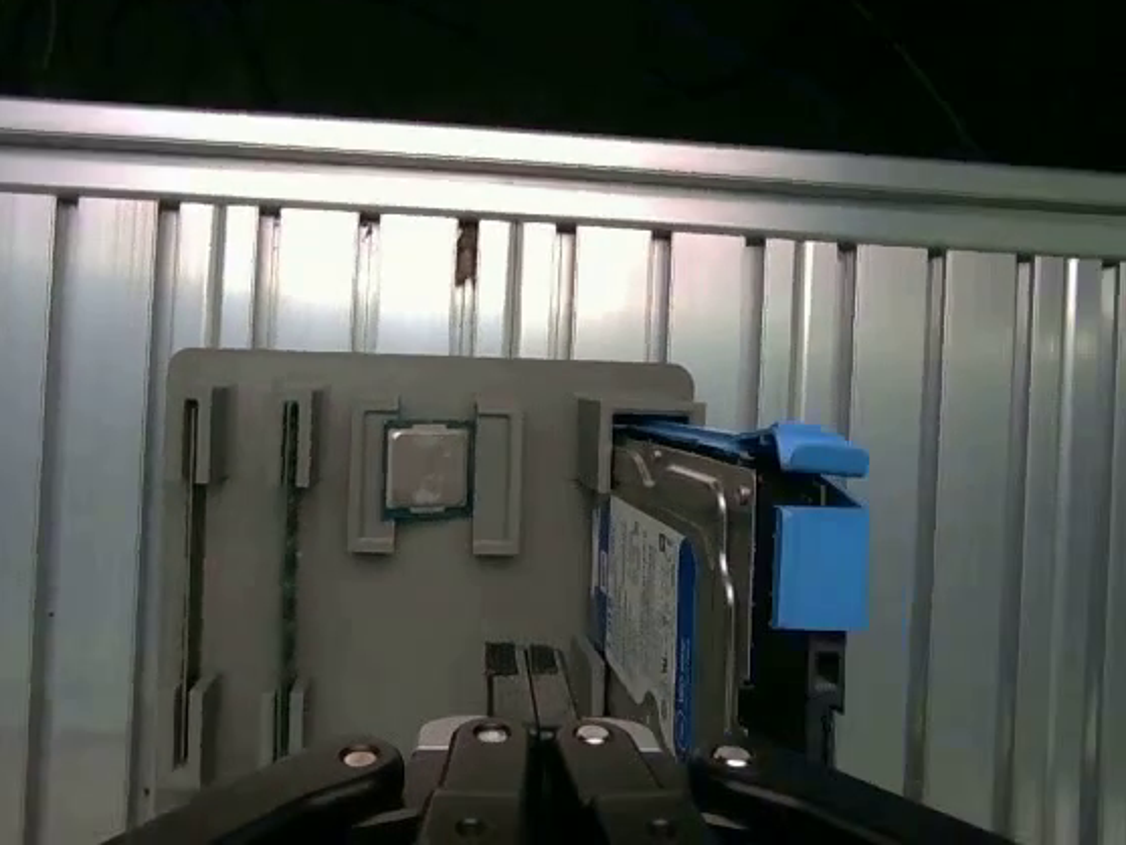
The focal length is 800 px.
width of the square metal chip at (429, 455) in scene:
3.2 centimetres
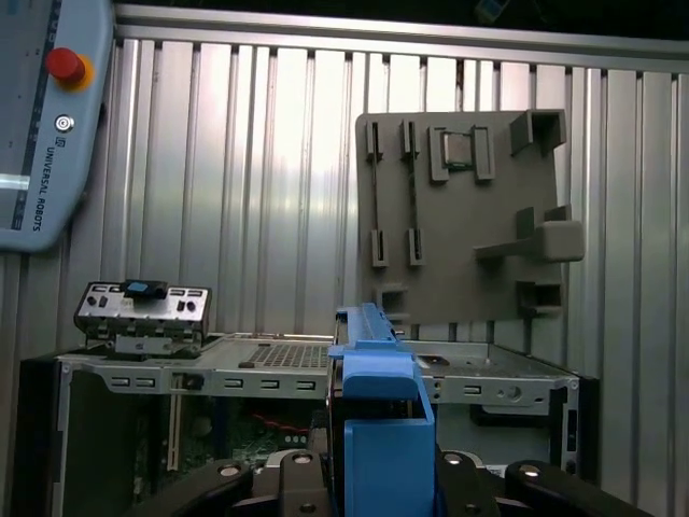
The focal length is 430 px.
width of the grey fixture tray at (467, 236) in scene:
20.3 centimetres
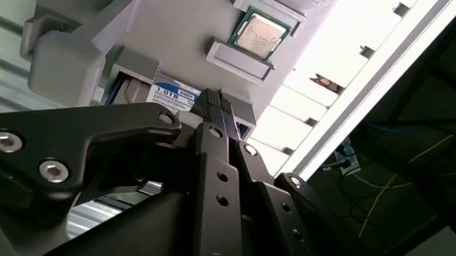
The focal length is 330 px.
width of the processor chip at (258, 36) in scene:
3.6 centimetres
